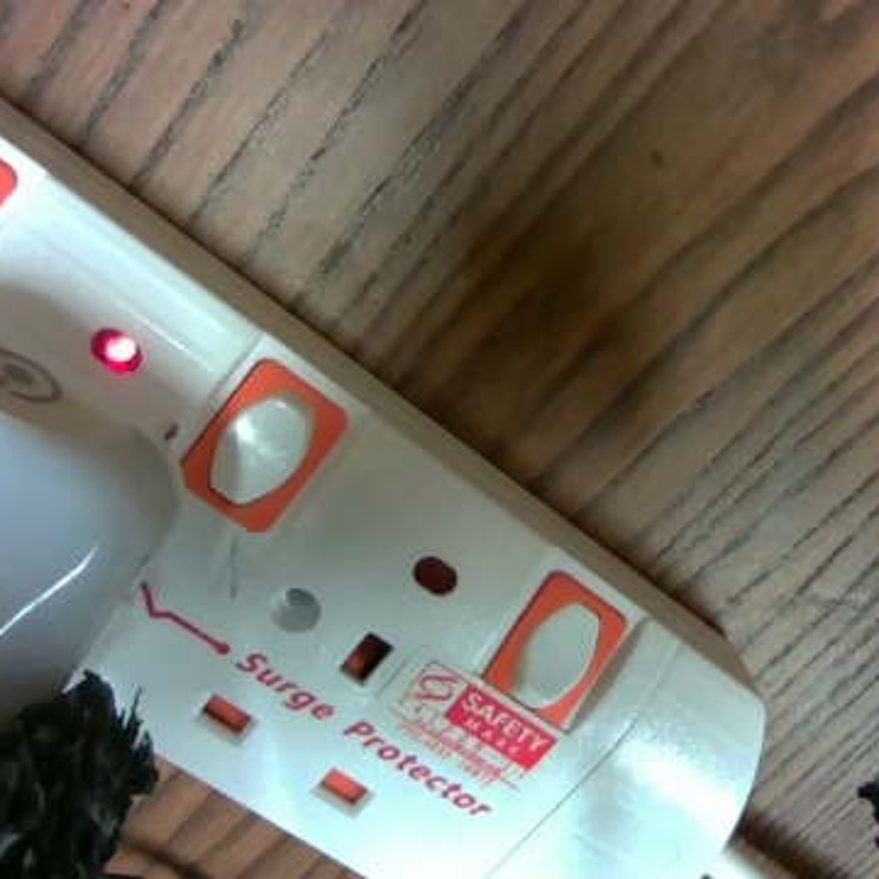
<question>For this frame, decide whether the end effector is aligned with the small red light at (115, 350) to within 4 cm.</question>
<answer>No.</answer>
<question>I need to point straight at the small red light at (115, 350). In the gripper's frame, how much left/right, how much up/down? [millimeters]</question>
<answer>It's 55 mm left and 36 mm up in the gripper's frame.</answer>
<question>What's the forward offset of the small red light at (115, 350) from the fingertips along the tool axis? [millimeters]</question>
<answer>33 mm ahead.</answer>
